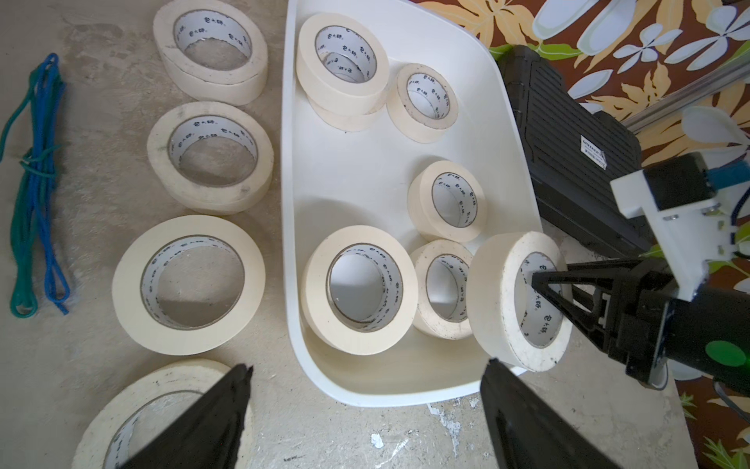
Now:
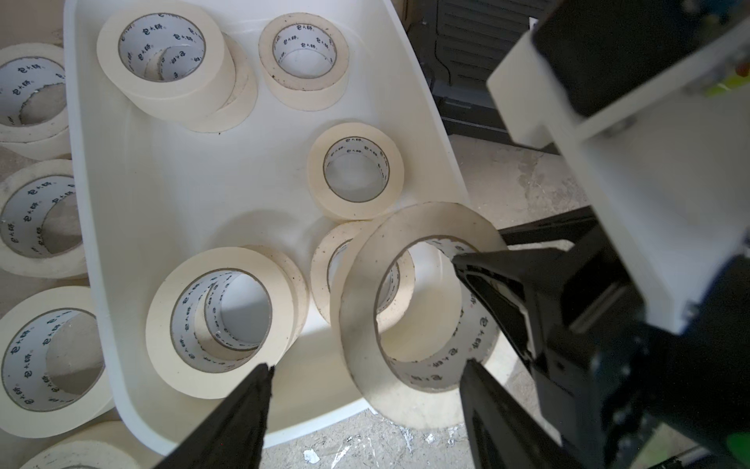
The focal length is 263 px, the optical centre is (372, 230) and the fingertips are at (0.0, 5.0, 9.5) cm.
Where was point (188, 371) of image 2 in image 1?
[336, 323]
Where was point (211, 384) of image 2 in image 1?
[354, 340]
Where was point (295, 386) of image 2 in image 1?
[380, 368]
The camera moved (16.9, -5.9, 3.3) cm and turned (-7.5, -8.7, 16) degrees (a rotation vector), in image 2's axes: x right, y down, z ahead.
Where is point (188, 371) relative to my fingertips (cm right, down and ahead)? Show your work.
Match in image 1: (336, 323)
Lens distortion: small
Corrected for the turn = (336, 323) rotated by (7.5, 8.7, -16) degrees = (398, 287)
Disparity in x = 398 - 188 = 210 px
Pixels from centre = 398 - 372 = 26 px
Depth = (focal length * move right - pixels from centre * move ahead) / disparity = (263 * 16.9 - 26 * 3.3) / 210 = (4444.7 - 85.8) / 210 = 4358.9 / 210 = 20.8 cm
Right of the camera ≈ -14.5 cm
Down from the camera ≈ 10.6 cm
Offset = (right, down, depth) - fingertips = (-14.5, 10.6, 20.8) - (0.0, 5.0, 9.5) = (-14.5, 5.6, 11.3) cm
Between the fingers? no
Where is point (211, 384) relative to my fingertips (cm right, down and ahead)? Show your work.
Match in image 1: (354, 340)
Lens distortion: small
Corrected for the turn = (354, 340) rotated by (7.5, 8.7, -16) degrees = (419, 298)
Disparity in x = 419 - 211 = 208 px
Pixels from centre = 419 - 372 = 47 px
Depth = (focal length * move right - pixels from centre * move ahead) / disparity = (263 * 16.9 - 47 * 3.3) / 208 = (4444.7 - 155.1) / 208 = 4289.6 / 208 = 20.6 cm
Right of the camera ≈ -12.6 cm
Down from the camera ≈ 11.4 cm
Offset = (right, down, depth) - fingertips = (-12.6, 11.4, 20.6) - (0.0, 5.0, 9.5) = (-12.6, 6.4, 11.1) cm
Between the fingers? no
